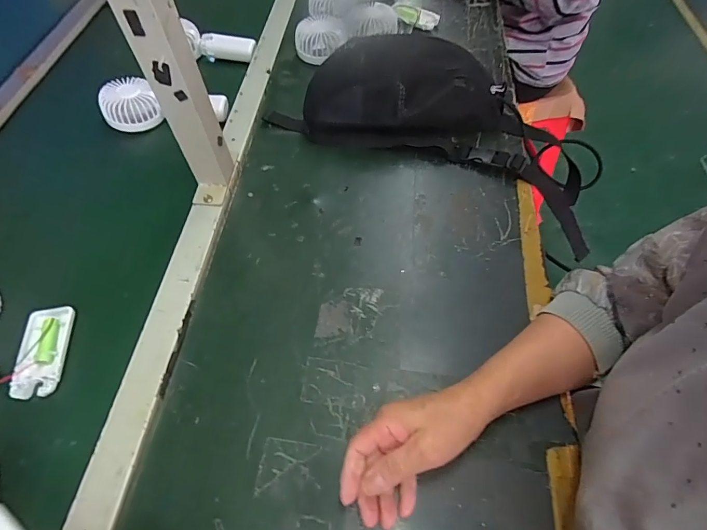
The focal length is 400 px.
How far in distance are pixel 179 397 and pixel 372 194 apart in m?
0.328

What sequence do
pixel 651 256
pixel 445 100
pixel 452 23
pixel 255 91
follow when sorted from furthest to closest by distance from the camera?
pixel 452 23 → pixel 255 91 → pixel 445 100 → pixel 651 256

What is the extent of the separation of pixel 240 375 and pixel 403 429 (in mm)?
180

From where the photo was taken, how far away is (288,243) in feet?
1.631

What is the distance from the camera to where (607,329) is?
363 mm

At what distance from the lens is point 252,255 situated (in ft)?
1.616

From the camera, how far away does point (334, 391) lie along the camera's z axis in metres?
0.401

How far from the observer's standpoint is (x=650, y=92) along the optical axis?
1589 mm

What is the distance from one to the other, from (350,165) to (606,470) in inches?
17.34

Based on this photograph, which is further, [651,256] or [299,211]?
[299,211]

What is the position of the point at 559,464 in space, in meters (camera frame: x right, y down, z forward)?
(0.181, 0.176, 0.355)

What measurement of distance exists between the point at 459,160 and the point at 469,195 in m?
0.058

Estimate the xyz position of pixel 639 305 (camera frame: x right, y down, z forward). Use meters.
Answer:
(0.236, 0.034, 0.331)

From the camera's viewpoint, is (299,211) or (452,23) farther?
(452,23)

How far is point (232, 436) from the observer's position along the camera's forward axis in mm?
382

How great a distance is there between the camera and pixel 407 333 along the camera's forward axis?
1.407 ft

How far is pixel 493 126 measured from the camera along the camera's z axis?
1.887 feet

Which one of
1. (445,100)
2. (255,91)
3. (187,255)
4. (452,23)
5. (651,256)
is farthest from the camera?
(452,23)

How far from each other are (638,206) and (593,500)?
1367mm

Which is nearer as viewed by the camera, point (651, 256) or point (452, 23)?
point (651, 256)

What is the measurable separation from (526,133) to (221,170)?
427 millimetres

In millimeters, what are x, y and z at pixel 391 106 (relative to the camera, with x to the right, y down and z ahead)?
(51, -214, 542)

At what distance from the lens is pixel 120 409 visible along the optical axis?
386 millimetres
